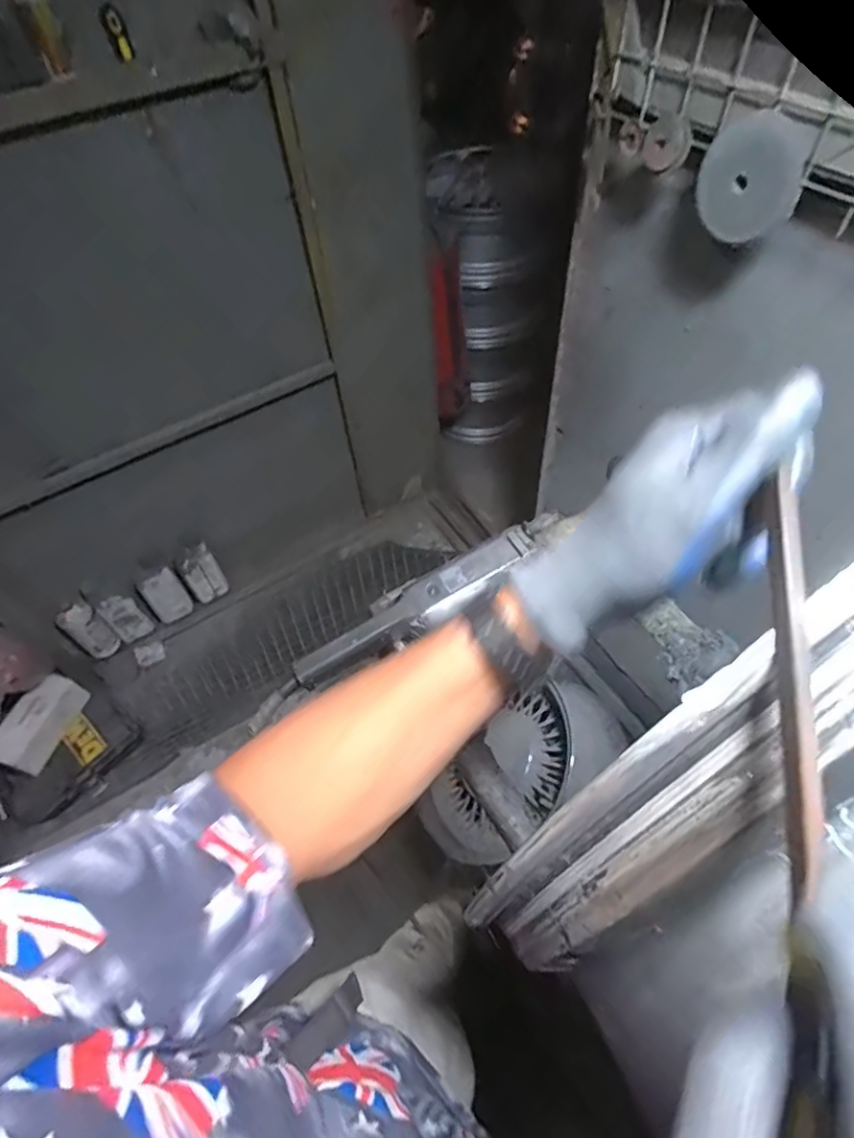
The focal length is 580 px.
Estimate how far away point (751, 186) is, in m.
0.568
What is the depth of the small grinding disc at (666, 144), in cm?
63.1
